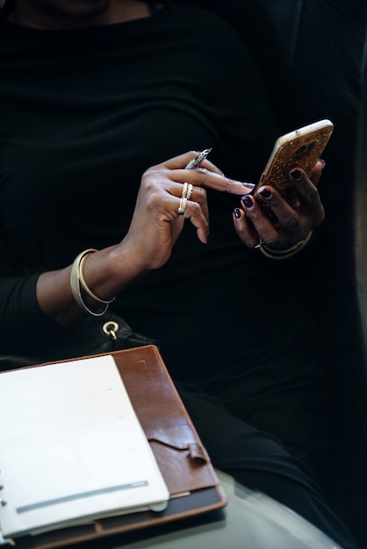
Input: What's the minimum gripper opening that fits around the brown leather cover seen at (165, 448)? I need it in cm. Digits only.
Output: 18
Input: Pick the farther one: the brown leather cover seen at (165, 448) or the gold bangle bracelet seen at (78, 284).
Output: gold bangle bracelet
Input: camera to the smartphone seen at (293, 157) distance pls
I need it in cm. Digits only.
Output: 124
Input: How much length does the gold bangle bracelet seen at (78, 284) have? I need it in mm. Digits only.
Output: 69
